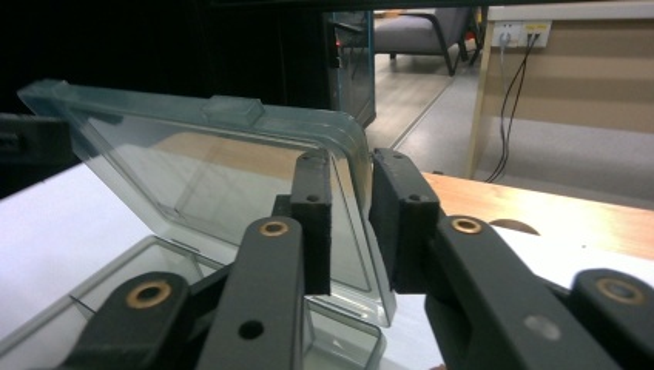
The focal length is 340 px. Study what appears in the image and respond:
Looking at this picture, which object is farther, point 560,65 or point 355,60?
point 355,60

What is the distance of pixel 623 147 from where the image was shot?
5.464 ft

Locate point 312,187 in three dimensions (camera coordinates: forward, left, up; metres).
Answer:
(0.077, 0.003, -0.001)

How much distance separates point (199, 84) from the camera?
50.32 inches

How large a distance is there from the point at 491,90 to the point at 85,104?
140.7cm

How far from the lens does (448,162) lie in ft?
5.67

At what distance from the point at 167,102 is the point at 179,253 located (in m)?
0.14

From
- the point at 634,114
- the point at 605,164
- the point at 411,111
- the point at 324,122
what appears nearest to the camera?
the point at 324,122

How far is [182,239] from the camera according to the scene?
24.9 centimetres

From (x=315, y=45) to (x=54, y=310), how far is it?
4.233ft

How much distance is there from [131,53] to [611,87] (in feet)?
5.26

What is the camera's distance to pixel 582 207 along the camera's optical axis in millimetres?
334

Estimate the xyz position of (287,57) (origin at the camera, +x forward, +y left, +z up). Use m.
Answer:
(1.345, 0.156, 0.510)

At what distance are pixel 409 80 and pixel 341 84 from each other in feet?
5.16

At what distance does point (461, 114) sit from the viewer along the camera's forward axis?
87.18 inches

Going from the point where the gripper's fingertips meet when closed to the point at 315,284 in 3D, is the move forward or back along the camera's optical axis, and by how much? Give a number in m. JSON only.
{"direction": "back", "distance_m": 0.035}

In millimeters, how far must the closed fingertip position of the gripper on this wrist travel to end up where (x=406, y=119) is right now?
2251

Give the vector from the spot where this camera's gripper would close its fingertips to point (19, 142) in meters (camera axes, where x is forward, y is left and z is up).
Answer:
(0.059, 0.167, 0.028)

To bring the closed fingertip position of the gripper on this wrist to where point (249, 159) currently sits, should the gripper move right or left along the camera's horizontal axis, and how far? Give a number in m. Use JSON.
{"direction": "left", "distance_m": 0.037}

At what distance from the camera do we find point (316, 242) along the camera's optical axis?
74mm

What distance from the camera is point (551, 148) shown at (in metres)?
1.73

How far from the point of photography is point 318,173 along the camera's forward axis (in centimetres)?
8.4

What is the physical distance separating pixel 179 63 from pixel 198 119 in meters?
1.30

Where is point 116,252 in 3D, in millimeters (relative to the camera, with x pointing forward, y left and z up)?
(313, 197, -63)

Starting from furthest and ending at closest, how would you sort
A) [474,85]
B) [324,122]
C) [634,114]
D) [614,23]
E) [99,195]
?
[474,85] → [634,114] → [614,23] → [99,195] → [324,122]

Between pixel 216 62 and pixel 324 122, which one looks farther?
pixel 216 62

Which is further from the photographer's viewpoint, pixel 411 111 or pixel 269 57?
pixel 411 111
